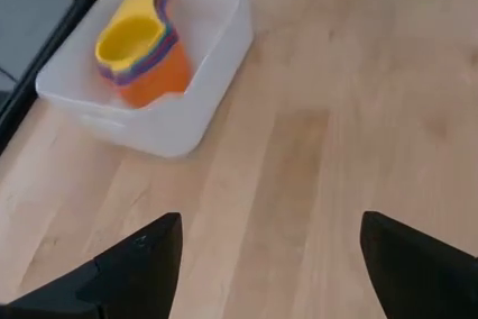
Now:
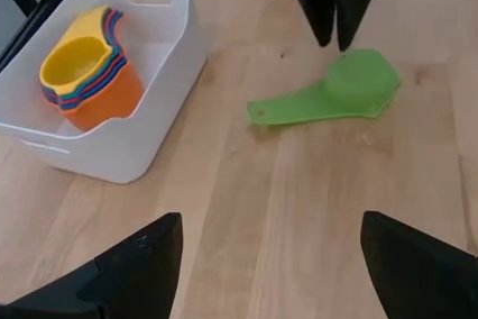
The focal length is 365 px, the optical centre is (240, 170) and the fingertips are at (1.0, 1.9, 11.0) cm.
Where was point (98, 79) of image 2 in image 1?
[151, 56]
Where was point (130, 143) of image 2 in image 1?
[181, 119]
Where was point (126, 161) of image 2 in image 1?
[177, 136]
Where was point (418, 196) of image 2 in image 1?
[472, 181]
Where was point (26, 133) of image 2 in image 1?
[82, 106]
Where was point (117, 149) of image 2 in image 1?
[169, 125]
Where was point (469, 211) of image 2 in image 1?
out of view
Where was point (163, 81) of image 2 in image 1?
[213, 59]
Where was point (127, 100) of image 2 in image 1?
[180, 77]
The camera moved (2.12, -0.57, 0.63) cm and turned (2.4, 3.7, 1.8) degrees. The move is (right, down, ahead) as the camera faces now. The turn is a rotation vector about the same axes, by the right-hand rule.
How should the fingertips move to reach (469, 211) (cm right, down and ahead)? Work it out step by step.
Match in image 1: out of view, so can't triangulate
Estimated depth ≈ 25.0 cm
Right of the camera ≈ 15.9 cm
Down from the camera ≈ 2.8 cm
Offset = (right, down, depth) − fingertips = (15.9, 2.8, 25.0) − (1.0, 1.9, 11.0) = (14.9, 0.9, 14.0) cm
Between the fingers? no
